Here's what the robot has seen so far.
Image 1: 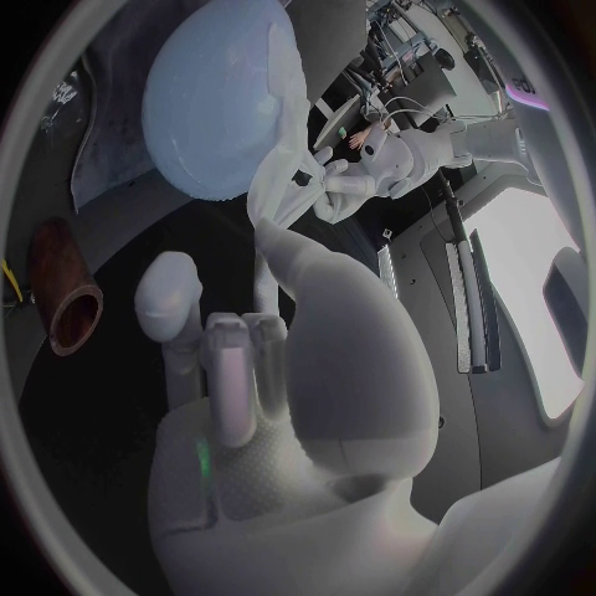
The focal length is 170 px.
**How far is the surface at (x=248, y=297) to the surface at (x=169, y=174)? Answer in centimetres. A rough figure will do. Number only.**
60

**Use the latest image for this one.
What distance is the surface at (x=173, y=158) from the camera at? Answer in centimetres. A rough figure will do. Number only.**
12

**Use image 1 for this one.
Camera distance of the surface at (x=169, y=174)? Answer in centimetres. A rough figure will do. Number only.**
14

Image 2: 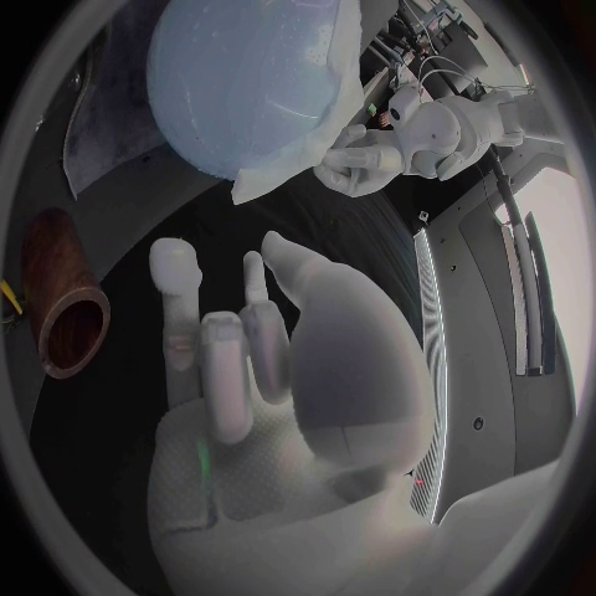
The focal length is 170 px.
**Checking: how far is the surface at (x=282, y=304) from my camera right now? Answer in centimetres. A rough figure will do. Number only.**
65

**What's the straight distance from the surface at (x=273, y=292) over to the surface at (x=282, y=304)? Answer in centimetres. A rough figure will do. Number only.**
5

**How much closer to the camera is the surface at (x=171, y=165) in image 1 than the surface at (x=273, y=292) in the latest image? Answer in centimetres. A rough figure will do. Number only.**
52

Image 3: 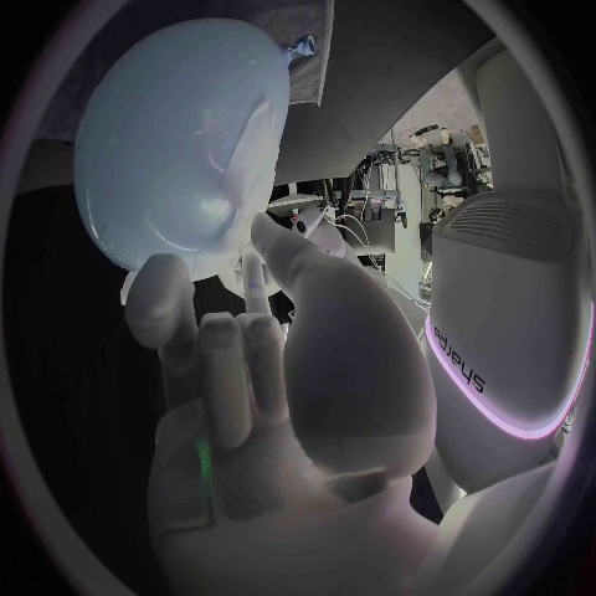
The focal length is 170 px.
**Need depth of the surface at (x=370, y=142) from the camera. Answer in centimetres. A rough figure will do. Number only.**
31

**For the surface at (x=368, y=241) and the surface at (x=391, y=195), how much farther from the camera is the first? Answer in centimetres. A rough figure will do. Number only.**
21

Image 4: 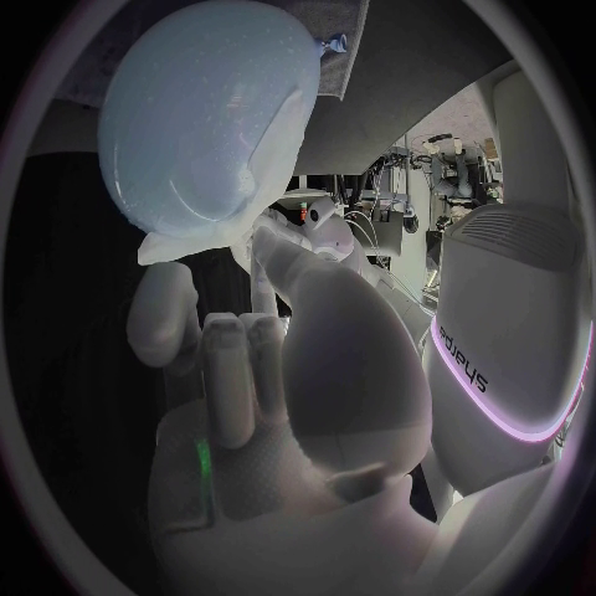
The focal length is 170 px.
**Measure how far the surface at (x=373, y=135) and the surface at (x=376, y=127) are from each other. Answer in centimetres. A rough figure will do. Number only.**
4

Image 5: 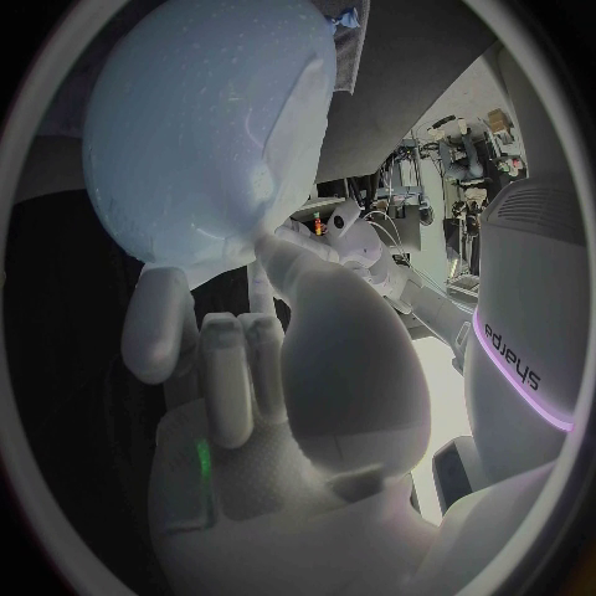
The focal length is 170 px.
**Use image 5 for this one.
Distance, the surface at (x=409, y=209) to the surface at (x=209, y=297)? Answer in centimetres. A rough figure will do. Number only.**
161

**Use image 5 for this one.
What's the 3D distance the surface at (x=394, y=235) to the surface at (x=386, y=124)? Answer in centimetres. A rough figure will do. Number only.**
117

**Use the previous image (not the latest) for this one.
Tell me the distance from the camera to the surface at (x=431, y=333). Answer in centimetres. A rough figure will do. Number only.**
22

